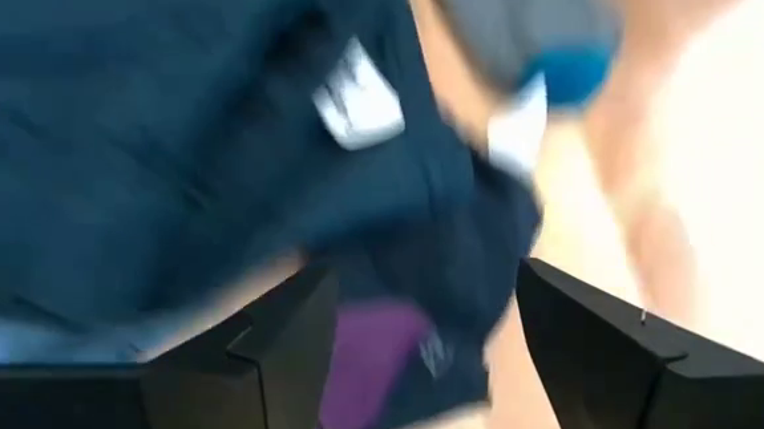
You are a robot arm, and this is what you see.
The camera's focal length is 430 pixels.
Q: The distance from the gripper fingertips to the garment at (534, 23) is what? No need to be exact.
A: 187 millimetres
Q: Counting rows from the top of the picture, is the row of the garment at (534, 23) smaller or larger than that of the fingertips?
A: smaller
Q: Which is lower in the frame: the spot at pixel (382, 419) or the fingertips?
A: the spot at pixel (382, 419)
